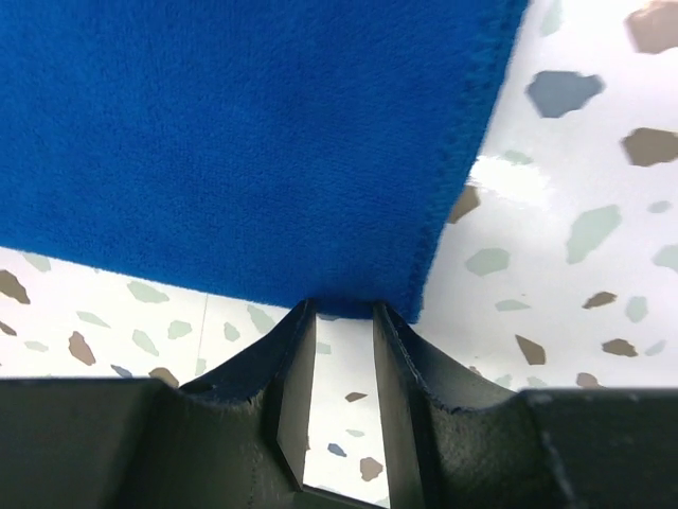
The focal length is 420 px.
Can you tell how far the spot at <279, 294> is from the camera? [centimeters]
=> Approximately 15.1 centimeters
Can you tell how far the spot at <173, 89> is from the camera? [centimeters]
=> Approximately 11.3 centimeters
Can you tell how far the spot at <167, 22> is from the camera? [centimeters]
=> Approximately 10.4 centimeters
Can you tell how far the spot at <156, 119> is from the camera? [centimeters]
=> Approximately 11.8 centimeters
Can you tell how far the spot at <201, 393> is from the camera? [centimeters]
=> Approximately 6.9 centimeters
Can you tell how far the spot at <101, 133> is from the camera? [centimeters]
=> Approximately 12.3 centimeters
